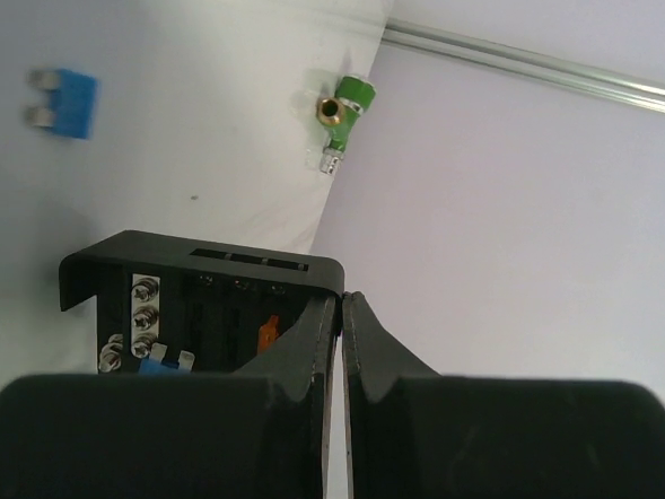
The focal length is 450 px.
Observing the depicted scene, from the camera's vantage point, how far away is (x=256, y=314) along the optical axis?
144 mm

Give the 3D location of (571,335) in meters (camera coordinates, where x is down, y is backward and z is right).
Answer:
(0.121, -0.607, 0.335)

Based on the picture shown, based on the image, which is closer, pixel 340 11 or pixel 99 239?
pixel 99 239

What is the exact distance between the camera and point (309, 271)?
0.489ft

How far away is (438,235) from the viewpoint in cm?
63.3

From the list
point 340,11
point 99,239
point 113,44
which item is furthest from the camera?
point 340,11

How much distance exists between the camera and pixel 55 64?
0.407ft

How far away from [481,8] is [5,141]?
62.6 cm

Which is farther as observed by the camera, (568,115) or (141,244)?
(568,115)

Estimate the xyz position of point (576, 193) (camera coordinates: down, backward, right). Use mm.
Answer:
(-78, -608, 342)

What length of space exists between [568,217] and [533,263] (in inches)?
3.19

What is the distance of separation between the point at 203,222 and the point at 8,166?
0.129 m

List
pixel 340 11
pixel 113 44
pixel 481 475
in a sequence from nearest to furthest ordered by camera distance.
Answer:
pixel 481 475 < pixel 113 44 < pixel 340 11

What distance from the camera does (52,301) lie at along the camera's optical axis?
152mm

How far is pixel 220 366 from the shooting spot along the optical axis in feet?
0.493

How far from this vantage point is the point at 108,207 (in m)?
0.165

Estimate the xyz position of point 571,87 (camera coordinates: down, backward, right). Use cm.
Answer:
(-22.8, -60.7, 33.7)

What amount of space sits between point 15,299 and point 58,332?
0.088ft

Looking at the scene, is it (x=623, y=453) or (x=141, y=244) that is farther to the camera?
(x=141, y=244)

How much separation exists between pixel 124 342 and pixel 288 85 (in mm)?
220

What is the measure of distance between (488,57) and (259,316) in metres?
0.623

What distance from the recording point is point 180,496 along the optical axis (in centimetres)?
2.9

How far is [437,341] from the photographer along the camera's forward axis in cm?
63.3
